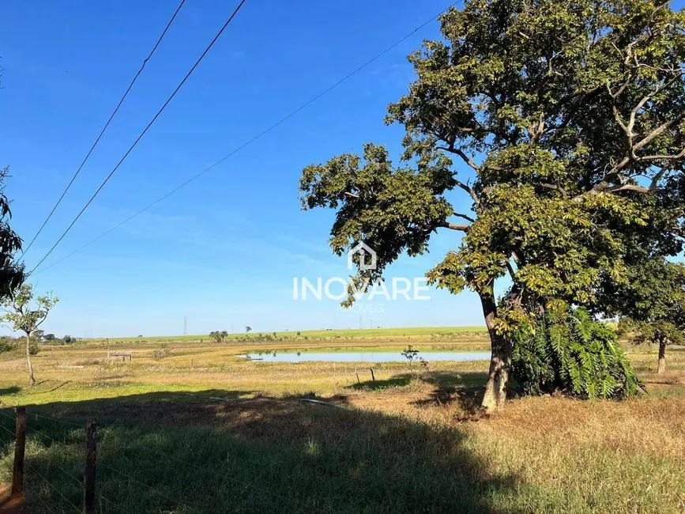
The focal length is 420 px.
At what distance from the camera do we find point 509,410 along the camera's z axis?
43.2 ft

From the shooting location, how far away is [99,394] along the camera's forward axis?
94.3 feet

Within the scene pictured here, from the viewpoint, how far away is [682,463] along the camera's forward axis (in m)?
6.12

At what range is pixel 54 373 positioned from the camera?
46.2m

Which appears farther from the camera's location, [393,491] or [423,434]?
[423,434]

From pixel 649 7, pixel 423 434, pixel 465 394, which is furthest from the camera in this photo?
pixel 465 394

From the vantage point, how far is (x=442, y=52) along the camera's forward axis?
15.5 metres

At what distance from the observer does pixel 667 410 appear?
10781 mm

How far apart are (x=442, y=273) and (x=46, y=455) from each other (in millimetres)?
10276

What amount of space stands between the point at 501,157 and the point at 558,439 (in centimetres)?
831

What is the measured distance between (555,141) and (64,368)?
2451 inches

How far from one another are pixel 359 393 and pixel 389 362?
35.8 m

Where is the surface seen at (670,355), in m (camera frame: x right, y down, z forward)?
(41.22, 12.37, 52.72)

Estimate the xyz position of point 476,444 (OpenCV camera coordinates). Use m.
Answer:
(2.40, 3.36, 7.50)

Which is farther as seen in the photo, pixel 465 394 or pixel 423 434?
pixel 465 394

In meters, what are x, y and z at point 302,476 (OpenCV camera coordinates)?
(-0.61, 3.37, 6.44)

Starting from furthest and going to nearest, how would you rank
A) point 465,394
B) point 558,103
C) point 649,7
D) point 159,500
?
point 465,394, point 558,103, point 649,7, point 159,500

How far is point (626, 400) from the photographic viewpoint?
13.1 meters

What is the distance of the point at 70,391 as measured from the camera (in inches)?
1208

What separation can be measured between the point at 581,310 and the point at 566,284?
6.49 metres

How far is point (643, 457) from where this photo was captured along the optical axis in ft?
20.9

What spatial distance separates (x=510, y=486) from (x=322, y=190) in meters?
12.8

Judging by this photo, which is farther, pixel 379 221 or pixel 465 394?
pixel 465 394
